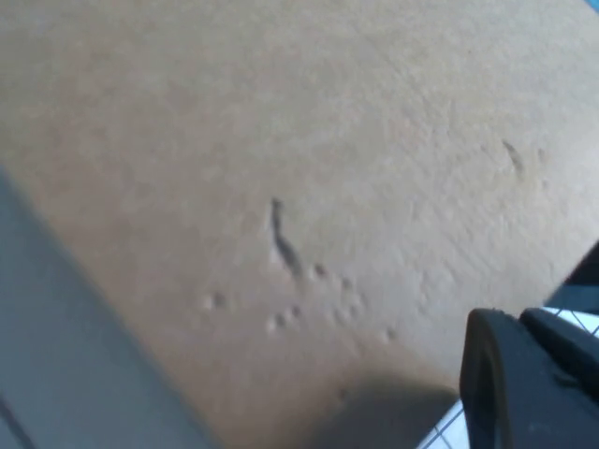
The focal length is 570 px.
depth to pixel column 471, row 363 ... 11.2 cm
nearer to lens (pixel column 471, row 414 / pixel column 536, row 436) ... pixel column 536, row 436
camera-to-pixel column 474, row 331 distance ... 11.1 cm
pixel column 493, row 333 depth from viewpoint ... 10.3 cm
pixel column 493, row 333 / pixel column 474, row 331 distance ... 0.8 cm
